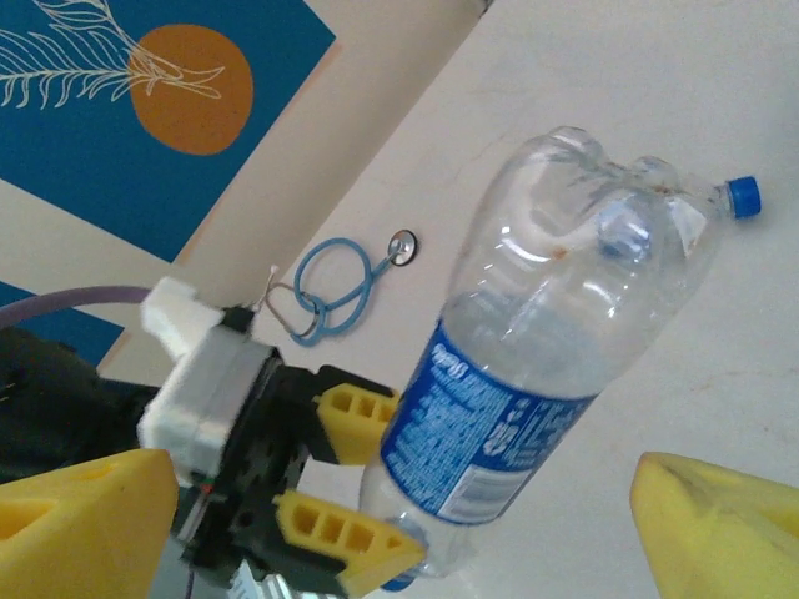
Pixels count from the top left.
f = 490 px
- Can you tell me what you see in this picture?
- A robot gripper with yellow fingers is at a clear plastic bottle with a blue label on a pale surface, with a blue stethoscope and blue wall art with an orange circle behind it.
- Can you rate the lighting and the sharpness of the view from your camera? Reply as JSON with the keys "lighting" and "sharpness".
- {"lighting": "adequate, with a few bright reflections", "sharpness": "slightly soft"}
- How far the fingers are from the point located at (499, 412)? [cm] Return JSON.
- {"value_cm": 6.8}
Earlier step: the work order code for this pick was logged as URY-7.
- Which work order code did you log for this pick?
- The work order code I logged was URY-7.
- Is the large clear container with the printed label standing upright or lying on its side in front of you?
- It is lying on its side.
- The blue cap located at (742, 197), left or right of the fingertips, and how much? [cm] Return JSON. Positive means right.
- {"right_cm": 25.1}
